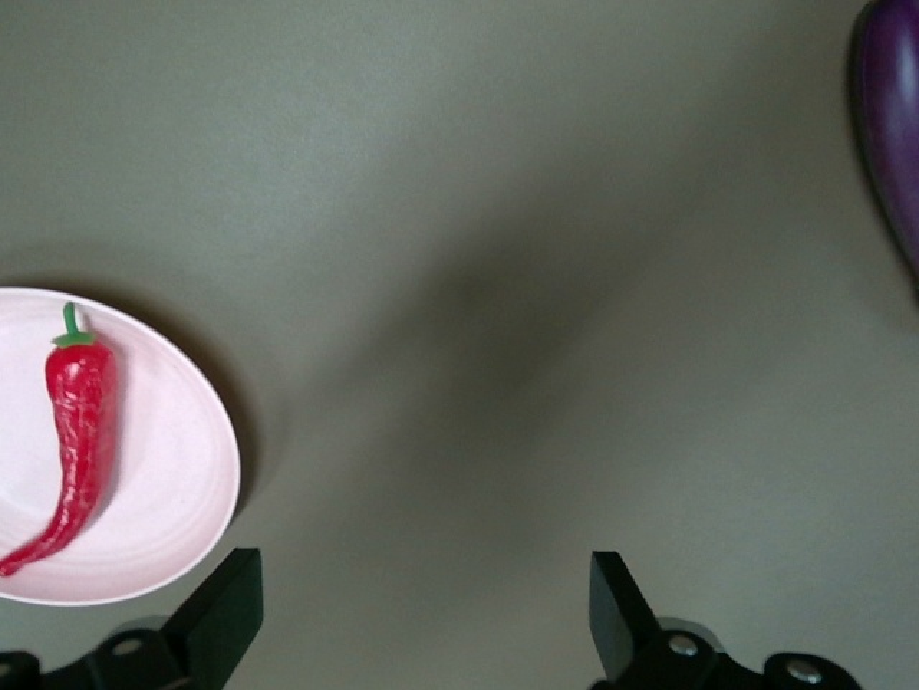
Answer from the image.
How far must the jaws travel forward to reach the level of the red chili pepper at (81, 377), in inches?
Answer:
The forward offset of the red chili pepper at (81, 377) from the gripper's fingertips along the gripper's axis is 5 in.
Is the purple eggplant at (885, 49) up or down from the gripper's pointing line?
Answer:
To aim directly at the purple eggplant at (885, 49), the end effector must shift, in its own frame, up.
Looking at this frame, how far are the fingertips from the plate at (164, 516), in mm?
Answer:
The plate at (164, 516) sits 259 mm from the gripper's fingertips.
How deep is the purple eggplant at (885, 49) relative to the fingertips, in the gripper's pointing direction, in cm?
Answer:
The purple eggplant at (885, 49) lies ahead of the gripper tips, along the gripper axis, by 14 cm.
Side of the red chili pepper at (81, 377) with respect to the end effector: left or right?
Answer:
With the gripper as reference, the red chili pepper at (81, 377) sits to the left.
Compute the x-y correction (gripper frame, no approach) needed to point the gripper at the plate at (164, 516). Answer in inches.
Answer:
The in-plane displacement from the gripper axis to the plate at (164, 516) amounts to 7 in left and 2 in down.
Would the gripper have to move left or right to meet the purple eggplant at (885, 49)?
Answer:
With the gripper as reference, the purple eggplant at (885, 49) sits to the right.
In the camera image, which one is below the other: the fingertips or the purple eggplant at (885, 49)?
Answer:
In the camera image, the fingertips are below the purple eggplant at (885, 49).
